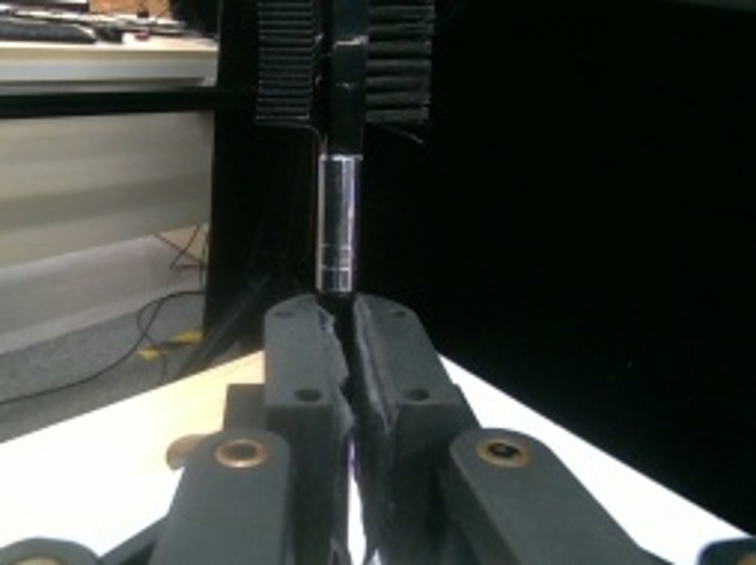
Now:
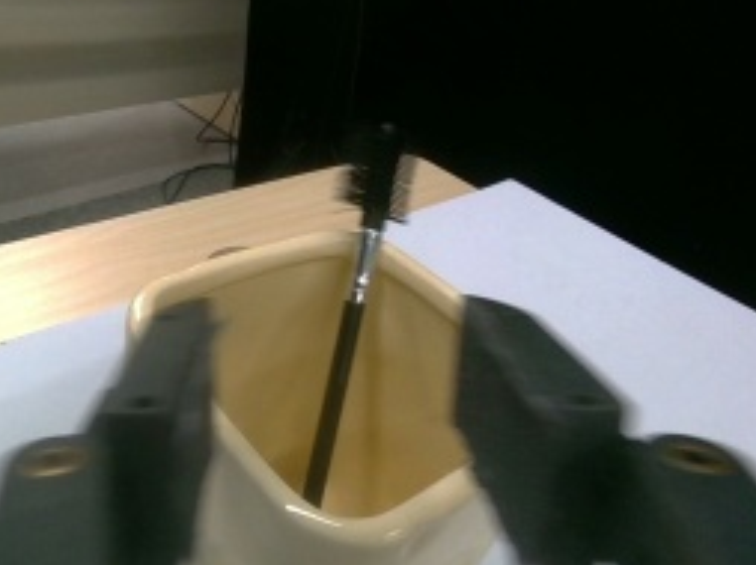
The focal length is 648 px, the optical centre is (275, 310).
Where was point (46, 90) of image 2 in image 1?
[27, 236]
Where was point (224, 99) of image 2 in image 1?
[195, 230]
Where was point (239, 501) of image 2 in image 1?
out of view
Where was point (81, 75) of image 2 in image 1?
[60, 221]
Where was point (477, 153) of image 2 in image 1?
[423, 290]
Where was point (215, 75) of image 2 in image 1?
[186, 212]
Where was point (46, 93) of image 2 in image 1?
[26, 239]
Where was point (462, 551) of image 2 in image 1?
out of view
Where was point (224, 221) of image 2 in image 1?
[183, 409]
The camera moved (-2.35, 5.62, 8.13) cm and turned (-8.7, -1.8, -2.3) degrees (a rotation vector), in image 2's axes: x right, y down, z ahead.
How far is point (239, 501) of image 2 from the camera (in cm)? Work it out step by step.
Same point in image 1: out of view, so can't triangulate
Depth ≈ 11.7 cm
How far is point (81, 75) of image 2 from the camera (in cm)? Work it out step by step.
Same point in image 1: (60, 221)
Lens distortion: small
Corrected for the turn = (60, 221) rotated by (8.7, 1.8, 2.3) degrees = (81, 111)
Shift in y = 111 − 75 = 36 px
Pixels from centre = 111 − 310 = -199 px
Depth = (focal length × move down − pixels from centre × move ahead) / shift = (648 × 5.62 − (-199) × 8.13) / 36 = (3641.76 − (-1617.87)) / 36 = 5259.63 / 36 = 146.1 cm
